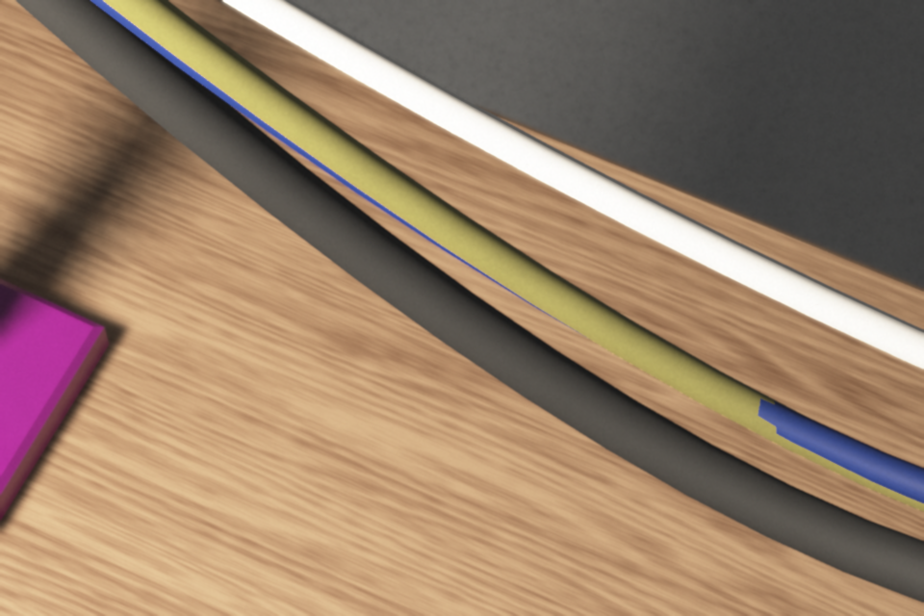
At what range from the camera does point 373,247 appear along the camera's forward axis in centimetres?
61.0

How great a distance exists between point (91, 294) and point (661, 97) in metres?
1.031

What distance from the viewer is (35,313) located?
0.828 m

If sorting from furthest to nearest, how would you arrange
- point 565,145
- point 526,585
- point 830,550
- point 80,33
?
point 565,145 > point 526,585 > point 830,550 > point 80,33

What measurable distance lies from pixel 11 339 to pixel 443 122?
1.007 ft

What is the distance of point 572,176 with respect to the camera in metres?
0.542

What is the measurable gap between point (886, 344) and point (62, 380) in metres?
0.338

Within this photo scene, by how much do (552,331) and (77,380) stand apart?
0.429ft

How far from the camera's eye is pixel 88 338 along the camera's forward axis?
0.825 m

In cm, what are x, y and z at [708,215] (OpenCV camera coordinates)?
(6.9, -2.6, 85.5)

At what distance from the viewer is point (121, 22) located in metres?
0.572

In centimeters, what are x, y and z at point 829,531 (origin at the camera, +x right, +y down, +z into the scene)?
(7.5, 4.5, 62.0)

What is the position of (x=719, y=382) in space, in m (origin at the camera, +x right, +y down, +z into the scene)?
(0.050, 0.014, 0.589)

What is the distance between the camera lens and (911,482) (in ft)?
1.909

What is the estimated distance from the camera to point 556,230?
0.853m

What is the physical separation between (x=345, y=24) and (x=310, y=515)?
108.0cm

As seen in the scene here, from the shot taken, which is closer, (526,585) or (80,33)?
(80,33)

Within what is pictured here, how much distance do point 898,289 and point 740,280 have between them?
12.25 inches

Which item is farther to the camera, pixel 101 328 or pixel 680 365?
pixel 101 328

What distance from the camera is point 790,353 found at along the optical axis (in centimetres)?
83.6

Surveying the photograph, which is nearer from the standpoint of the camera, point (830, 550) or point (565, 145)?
point (830, 550)

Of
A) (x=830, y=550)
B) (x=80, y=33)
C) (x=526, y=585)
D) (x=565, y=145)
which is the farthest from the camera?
(x=565, y=145)

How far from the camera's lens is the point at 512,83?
1852 mm
